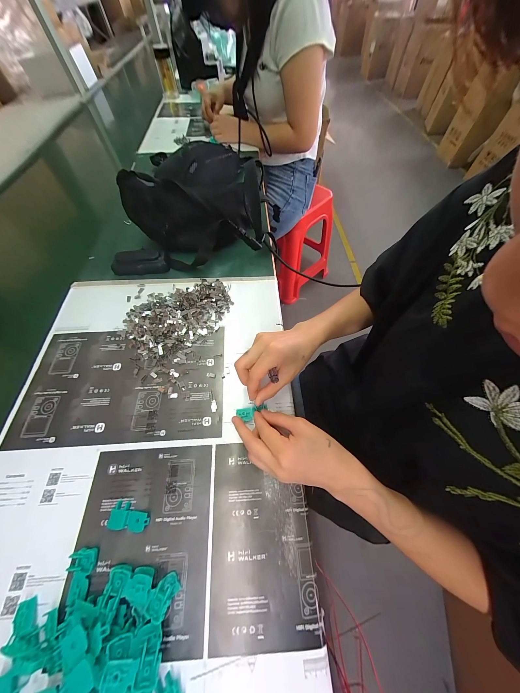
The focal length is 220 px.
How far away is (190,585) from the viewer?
0.227 m

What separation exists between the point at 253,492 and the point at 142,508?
0.130 m

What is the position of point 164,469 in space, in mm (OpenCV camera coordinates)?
(-121, 155, 277)

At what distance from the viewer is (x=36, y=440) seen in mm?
293

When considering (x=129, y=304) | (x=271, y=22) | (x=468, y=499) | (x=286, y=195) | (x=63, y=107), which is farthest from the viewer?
(x=63, y=107)

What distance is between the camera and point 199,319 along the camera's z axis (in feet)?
1.267

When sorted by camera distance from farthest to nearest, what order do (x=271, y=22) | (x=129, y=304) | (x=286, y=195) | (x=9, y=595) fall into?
1. (x=286, y=195)
2. (x=271, y=22)
3. (x=129, y=304)
4. (x=9, y=595)

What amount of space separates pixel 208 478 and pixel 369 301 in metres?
0.363

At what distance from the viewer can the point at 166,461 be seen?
281mm

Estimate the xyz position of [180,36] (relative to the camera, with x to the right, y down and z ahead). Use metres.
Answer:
(-0.204, -0.798, 0.563)

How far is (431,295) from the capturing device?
0.768 feet

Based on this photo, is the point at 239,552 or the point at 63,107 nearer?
the point at 239,552

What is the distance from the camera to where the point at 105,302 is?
410 mm

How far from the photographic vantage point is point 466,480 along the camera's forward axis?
18.5 centimetres

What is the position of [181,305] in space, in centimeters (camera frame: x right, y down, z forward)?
(-14.1, -7.4, 39.3)

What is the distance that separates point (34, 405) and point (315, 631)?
1.426 feet

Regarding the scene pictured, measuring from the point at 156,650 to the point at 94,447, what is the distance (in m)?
0.208

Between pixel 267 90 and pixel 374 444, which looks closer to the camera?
pixel 374 444

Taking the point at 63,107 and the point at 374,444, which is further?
the point at 63,107

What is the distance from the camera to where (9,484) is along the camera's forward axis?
0.877 ft

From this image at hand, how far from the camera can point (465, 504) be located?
187 mm

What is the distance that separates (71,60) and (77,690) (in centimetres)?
194.9

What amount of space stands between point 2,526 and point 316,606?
0.353 m
